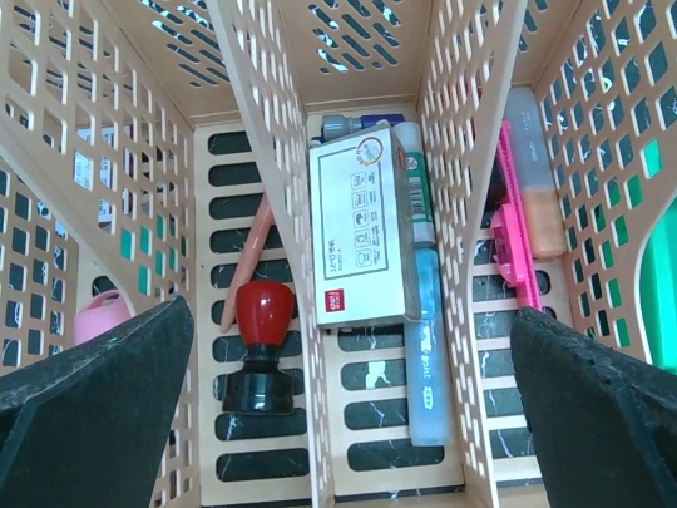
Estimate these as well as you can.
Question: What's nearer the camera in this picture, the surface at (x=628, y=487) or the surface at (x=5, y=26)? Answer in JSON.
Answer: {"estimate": "surface at (x=628, y=487)"}

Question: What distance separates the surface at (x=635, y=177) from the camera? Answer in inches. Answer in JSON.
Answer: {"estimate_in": 10.1}

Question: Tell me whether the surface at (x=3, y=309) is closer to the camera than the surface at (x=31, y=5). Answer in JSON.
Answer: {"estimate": false}

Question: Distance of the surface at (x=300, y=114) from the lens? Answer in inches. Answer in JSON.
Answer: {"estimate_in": 13.2}

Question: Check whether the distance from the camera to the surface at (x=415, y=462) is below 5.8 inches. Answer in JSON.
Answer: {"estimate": false}

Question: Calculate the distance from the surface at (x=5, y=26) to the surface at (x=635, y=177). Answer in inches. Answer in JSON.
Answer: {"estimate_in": 10.6}

